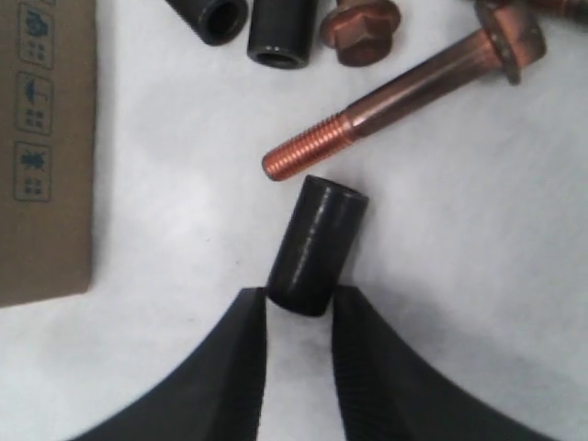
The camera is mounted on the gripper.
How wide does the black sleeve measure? 1.8 cm.
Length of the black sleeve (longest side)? 3.6 cm.
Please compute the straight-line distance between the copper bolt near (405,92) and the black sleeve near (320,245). 4.6 cm.
